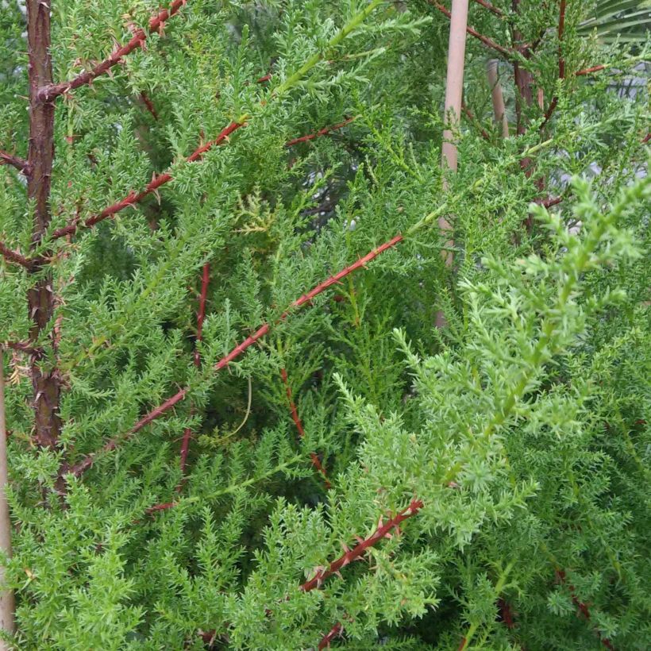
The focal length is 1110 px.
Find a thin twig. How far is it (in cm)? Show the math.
Pixel: (230, 356)
Opposite edges: (61, 473), (399, 235)
Apparent span = √((399 − 61)² + (473 − 235)²) = 413 px
Physical span ≈ 29.7 cm
Depth = focal length × physical span / apparent span = 1110 × 29.7 / 413 = 79.8 cm
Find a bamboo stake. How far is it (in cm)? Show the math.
Pixel: (497, 96)
Opposite edges: (490, 59), (506, 137)
Apparent span = √((506 − 490)² + (137 − 59)²) = 80 px
Physical span ≈ 7.9 cm
Depth = focal length × physical span / apparent span = 1110 × 7.9 / 80 = 109.6 cm
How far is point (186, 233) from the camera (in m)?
0.751
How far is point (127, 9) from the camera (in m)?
0.705
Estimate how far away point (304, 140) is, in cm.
94.7
